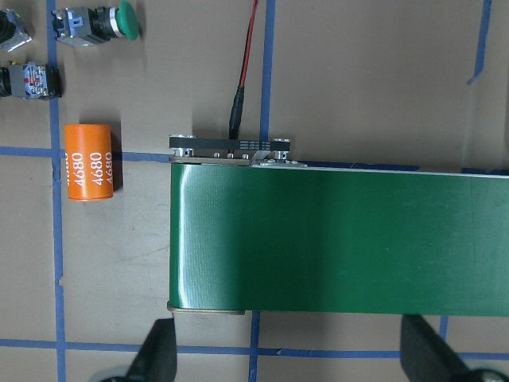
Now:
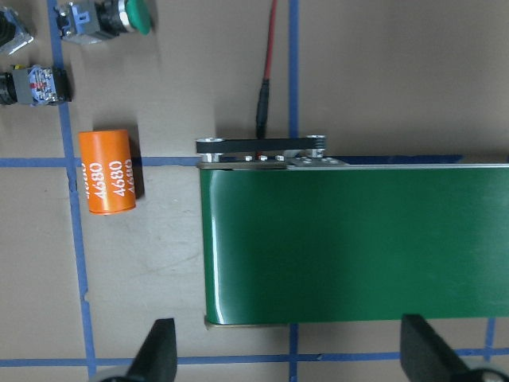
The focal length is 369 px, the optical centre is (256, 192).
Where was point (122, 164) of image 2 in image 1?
[102, 155]
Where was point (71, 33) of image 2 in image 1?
[65, 35]
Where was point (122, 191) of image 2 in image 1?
[99, 180]
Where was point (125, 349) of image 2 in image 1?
[93, 334]
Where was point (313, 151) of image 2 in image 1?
[279, 153]
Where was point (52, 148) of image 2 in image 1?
[40, 139]
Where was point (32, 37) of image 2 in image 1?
[30, 37]
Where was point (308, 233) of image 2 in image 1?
[268, 227]
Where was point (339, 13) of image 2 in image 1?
[309, 32]
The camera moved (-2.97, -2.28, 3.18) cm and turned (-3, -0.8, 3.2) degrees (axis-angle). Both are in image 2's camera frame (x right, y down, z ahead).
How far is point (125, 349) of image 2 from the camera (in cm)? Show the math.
Match in image 1: (93, 334)
Lens distortion: small
Without the rotation = (93, 334) rotated by (3, 0.8, -3.2) degrees = (110, 320)
Parallax in y = 320 - 349 = -29 px
Pixels from centre = 320 - 192 = 128 px
Depth = (focal length * move down - pixels from centre * move ahead) / parallax = (369 * (-2.28) - 128 * 3.18) / (-29) = (-841.32 - 407.04) / (-29) = -1248.36 / (-29) = 43.0 cm
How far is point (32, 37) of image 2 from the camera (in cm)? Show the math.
Match in image 1: (30, 37)
Lens distortion: small
Without the rotation = (30, 37) rotated by (3, 0.8, -3.2) degrees = (23, 28)
Parallax in x = 23 - 32 = -9 px, too small to triangulate
Depth by eye: about 37.1 cm
